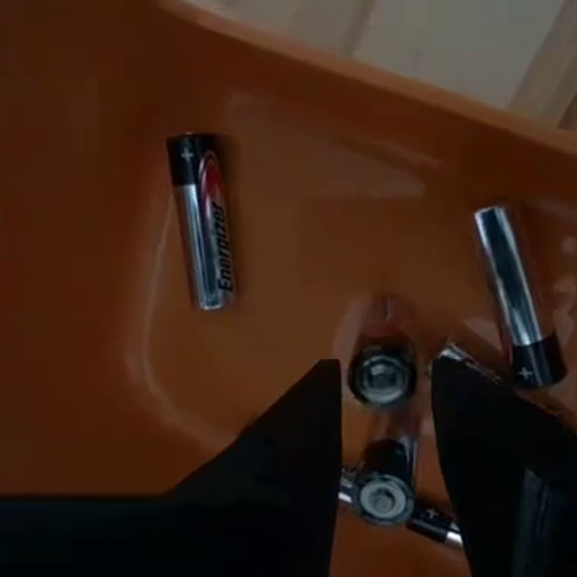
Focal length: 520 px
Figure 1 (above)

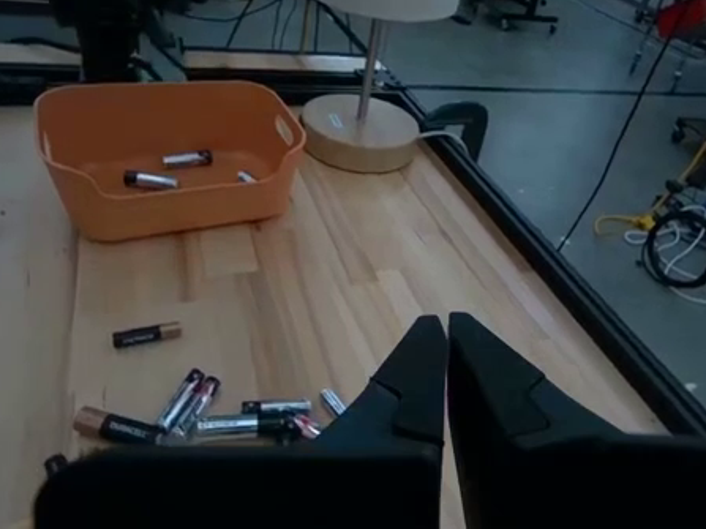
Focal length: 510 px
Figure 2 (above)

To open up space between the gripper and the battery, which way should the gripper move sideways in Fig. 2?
right
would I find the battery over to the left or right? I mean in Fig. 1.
left
